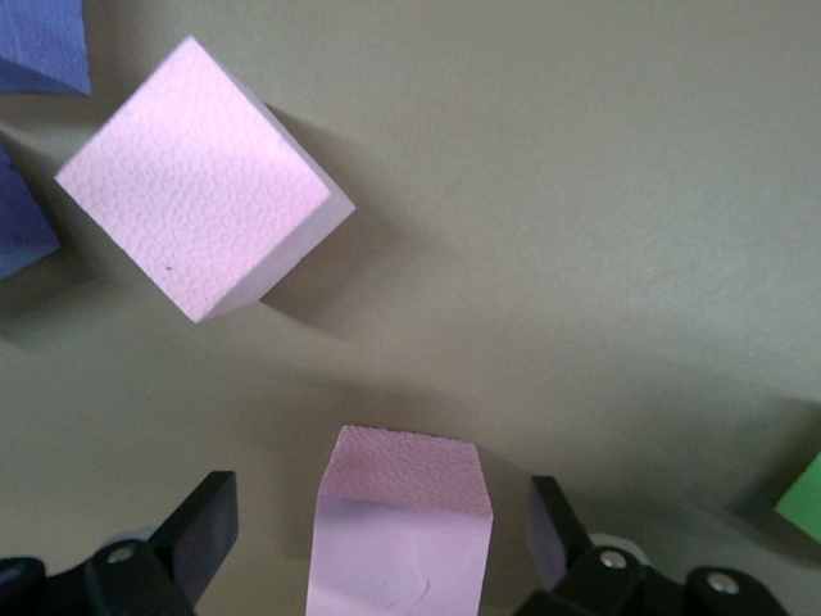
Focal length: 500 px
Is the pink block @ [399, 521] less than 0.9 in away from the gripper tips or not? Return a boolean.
true
